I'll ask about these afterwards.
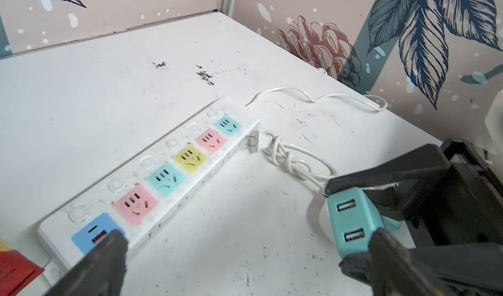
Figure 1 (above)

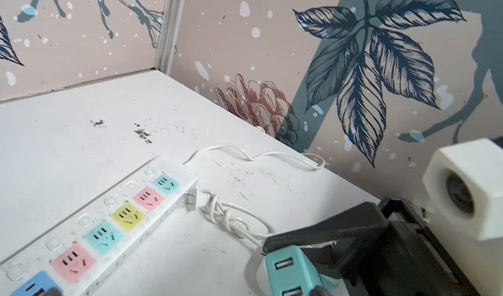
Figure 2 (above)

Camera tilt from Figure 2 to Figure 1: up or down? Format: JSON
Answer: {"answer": "down"}
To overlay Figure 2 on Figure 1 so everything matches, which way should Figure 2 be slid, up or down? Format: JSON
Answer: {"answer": "up"}
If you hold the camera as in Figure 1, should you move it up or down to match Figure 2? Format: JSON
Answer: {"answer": "up"}
